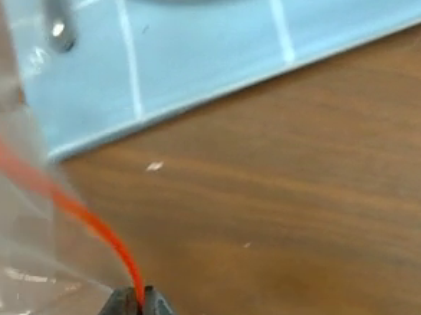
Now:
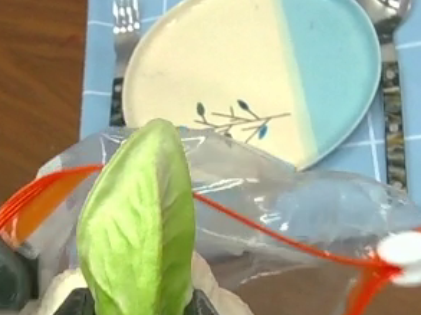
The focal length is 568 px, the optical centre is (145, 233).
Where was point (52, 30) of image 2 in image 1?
out of view
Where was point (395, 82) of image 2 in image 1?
out of view
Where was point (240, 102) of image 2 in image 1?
out of view
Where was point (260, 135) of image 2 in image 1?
out of view
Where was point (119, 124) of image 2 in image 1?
out of view
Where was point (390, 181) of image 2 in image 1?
out of view
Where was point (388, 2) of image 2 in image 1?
out of view
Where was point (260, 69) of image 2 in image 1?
out of view
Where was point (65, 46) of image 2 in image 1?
out of view
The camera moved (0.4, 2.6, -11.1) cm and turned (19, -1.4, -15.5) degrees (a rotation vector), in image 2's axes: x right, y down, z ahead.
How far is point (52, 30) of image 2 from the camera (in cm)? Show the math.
Same point in image 1: out of view, so can't triangulate
Depth ≈ 56.9 cm
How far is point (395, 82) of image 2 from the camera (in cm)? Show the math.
Same point in image 1: out of view, so can't triangulate
Depth ≈ 41.2 cm
